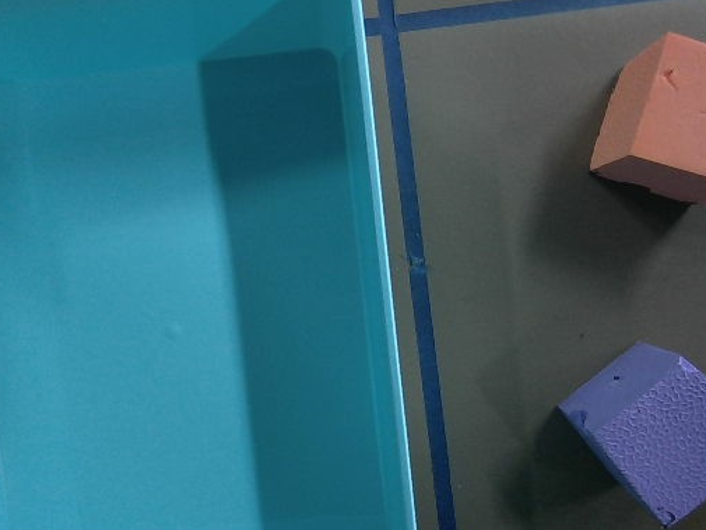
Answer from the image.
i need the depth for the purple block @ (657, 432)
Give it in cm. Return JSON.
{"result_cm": 31.7}
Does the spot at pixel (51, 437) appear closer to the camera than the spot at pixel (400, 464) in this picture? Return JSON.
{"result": false}
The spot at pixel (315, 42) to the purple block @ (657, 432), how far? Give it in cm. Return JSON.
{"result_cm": 26.8}
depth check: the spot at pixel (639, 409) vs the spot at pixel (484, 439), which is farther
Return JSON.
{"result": "spot at pixel (484, 439)"}
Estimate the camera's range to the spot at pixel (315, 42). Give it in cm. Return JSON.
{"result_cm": 35.7}
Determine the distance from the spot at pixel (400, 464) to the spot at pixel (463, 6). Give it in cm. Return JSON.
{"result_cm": 25.2}
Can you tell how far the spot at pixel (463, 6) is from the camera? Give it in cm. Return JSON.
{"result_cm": 36.8}
